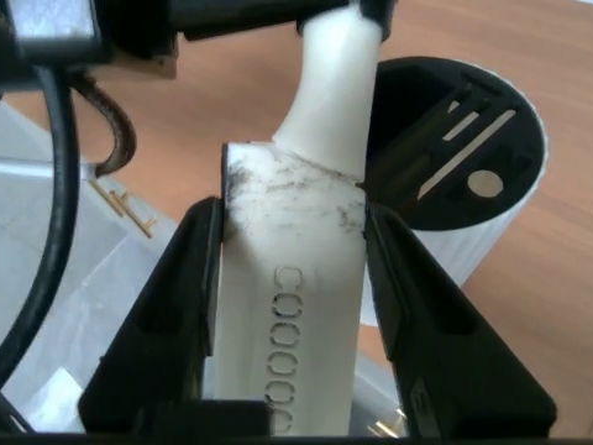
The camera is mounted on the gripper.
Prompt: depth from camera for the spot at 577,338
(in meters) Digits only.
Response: 0.373

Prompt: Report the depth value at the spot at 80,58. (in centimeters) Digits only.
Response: 12.1

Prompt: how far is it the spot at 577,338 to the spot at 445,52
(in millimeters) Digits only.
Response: 396

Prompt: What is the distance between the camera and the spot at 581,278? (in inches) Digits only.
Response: 15.7

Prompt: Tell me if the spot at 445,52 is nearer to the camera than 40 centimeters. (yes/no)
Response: no

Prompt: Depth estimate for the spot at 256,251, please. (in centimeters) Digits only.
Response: 13.2

